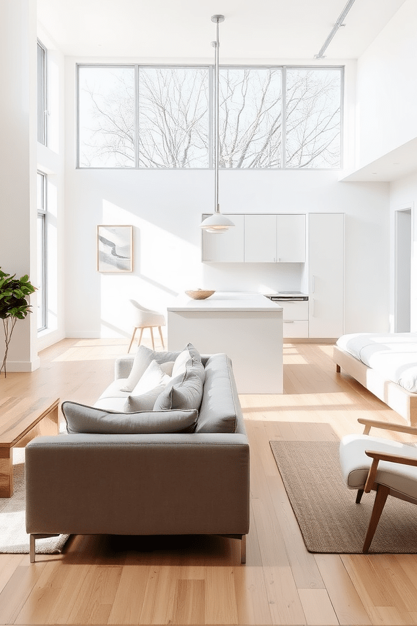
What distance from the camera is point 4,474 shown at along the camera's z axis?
12.4 ft

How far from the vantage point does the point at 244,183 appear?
1036cm

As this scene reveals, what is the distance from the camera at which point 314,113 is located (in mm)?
10463

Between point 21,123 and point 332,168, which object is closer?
point 21,123

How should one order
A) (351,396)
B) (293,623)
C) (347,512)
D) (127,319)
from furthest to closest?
(127,319) > (351,396) > (347,512) > (293,623)

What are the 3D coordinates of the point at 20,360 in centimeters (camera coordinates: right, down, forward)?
(-214, 54, 753)

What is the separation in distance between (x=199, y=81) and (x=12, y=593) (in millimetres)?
8973

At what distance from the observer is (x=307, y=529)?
3391 millimetres

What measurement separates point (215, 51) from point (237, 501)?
27.8 ft

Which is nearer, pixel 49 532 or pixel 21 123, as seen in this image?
pixel 49 532

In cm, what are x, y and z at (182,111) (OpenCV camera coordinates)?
(-42, -322, 1032)

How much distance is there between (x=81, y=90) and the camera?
1030cm

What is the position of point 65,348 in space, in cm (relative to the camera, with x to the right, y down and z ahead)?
(-202, 49, 939)

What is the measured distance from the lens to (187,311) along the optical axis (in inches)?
252

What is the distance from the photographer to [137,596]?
108 inches

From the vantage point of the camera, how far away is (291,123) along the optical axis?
34.2 ft

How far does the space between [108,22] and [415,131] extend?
4.39 meters

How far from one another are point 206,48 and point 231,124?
1.23 m

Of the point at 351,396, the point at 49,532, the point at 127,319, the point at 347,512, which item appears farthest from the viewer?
the point at 127,319

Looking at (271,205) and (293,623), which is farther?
(271,205)

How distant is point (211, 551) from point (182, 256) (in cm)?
750

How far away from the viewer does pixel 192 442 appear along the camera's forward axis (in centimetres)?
294

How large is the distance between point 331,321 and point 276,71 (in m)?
4.08
